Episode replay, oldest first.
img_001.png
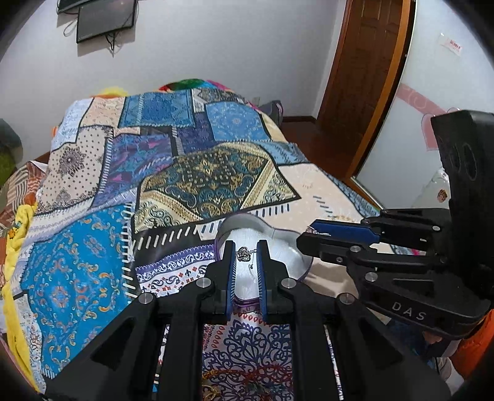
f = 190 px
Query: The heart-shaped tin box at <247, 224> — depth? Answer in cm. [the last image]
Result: Approx. 21.1 centimeters.
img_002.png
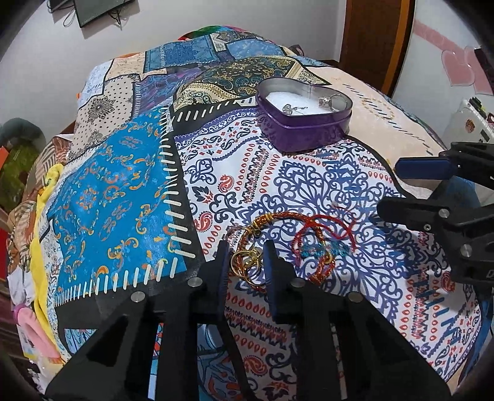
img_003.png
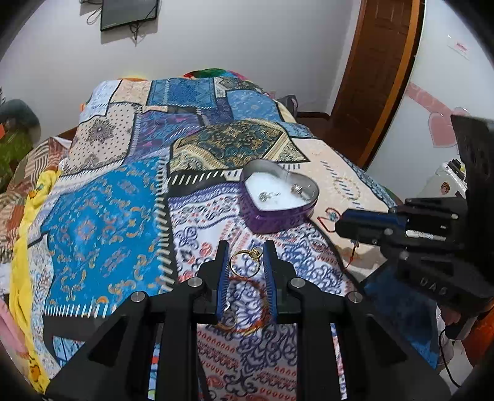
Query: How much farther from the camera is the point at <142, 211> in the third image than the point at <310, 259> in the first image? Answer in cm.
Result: 4.7 centimeters.
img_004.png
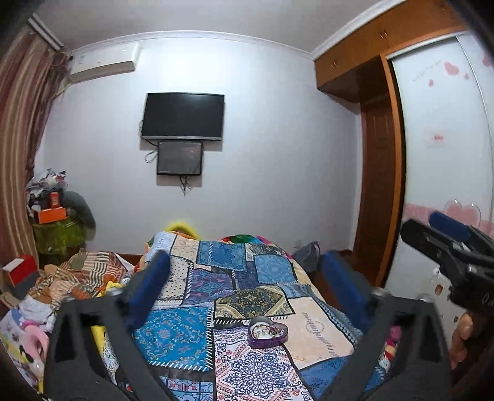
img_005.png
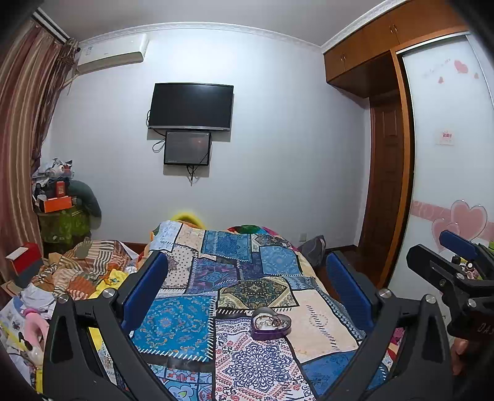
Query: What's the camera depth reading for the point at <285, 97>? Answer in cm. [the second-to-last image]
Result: Approx. 177.8 centimeters.
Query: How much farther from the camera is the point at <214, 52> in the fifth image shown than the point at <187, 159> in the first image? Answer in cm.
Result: 117.0 centimeters.
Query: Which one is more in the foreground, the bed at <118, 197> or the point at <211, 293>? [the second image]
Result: The point at <211, 293>.
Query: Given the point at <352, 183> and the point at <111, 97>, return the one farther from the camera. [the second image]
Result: The point at <111, 97>.
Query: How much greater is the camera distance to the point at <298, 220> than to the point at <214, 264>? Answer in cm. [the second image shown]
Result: Approx. 3.2 centimeters.
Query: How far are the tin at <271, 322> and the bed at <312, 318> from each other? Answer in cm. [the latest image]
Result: Approx. 12.6 centimeters.
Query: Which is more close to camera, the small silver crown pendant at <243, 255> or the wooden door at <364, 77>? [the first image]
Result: The small silver crown pendant.
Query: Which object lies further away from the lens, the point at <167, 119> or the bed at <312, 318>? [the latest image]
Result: The point at <167, 119>.
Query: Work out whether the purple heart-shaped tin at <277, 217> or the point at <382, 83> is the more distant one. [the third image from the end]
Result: The point at <382, 83>.
